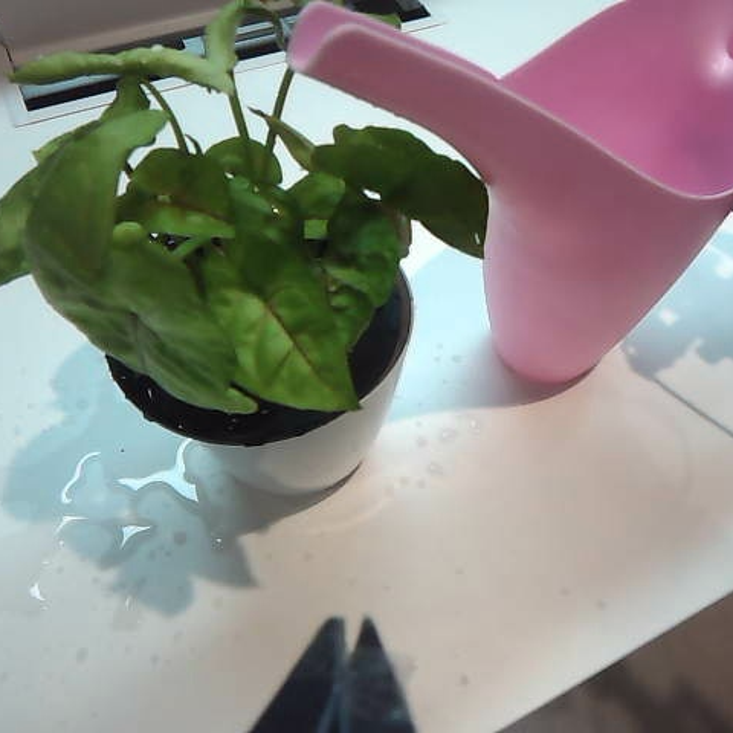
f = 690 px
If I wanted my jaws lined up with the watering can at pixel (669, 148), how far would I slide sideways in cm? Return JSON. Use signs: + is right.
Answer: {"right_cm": 14.2}
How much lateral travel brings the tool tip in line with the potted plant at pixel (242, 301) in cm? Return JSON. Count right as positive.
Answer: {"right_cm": -4.8}
